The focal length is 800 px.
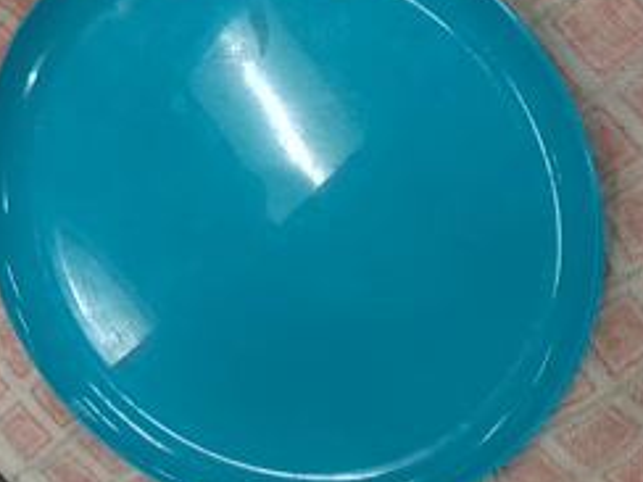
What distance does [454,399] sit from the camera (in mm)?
220

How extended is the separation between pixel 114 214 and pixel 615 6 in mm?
146

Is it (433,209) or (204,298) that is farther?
(204,298)

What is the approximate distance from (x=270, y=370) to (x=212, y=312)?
0.024 m

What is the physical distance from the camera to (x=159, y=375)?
24.8 cm

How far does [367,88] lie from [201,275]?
7.4cm

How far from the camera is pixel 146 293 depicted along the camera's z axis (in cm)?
24.2

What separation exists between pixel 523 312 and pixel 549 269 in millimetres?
13

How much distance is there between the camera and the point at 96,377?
253 mm

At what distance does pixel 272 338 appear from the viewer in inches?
9.17

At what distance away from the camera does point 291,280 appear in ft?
0.743

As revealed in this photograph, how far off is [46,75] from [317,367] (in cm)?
11.3

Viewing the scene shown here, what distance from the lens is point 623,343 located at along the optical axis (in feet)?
0.670

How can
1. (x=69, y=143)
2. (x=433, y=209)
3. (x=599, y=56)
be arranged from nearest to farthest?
(x=599, y=56) → (x=433, y=209) → (x=69, y=143)

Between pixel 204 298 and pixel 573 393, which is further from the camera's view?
pixel 204 298

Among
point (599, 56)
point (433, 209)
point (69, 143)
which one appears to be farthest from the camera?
point (69, 143)

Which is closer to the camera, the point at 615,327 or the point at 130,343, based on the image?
the point at 615,327

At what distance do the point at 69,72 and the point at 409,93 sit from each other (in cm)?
9.7

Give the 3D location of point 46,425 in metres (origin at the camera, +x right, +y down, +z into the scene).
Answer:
(-0.091, 0.061, 0.273)

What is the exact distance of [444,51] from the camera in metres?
0.196

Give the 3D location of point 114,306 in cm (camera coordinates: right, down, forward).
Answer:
(-6.3, 2.0, 24.7)

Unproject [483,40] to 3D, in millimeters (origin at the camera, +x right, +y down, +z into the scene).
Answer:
(38, -48, 190)

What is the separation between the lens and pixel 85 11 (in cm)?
22.1
